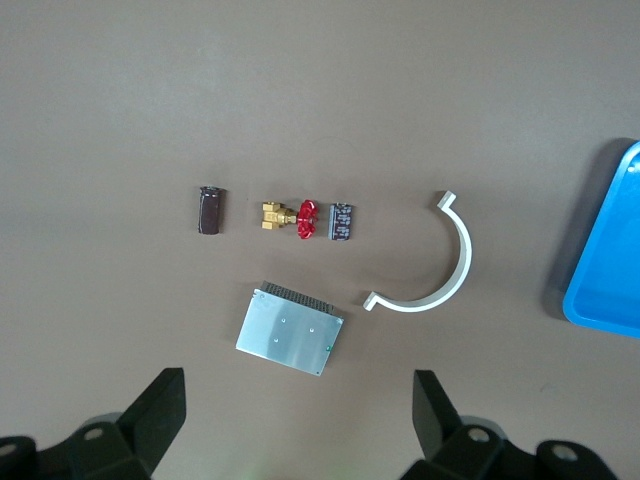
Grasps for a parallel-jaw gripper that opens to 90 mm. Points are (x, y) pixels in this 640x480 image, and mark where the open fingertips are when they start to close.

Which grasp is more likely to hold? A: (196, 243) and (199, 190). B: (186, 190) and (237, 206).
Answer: B

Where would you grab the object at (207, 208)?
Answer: [[196, 208], [227, 211]]

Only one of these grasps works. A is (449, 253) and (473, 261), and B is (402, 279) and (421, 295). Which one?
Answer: A

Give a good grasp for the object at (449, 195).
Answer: [[438, 276], [458, 292]]

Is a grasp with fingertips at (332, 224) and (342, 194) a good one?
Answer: No

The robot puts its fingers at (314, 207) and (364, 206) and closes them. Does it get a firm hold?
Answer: No

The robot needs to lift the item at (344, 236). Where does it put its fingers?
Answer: [[321, 219], [356, 220]]

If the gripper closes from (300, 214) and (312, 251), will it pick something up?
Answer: No

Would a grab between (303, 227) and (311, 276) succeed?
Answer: No

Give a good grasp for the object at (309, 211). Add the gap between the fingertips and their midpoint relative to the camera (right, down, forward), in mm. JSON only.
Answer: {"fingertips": [[292, 216], [323, 218]], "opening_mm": 42, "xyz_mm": [-20, -37, 526]}

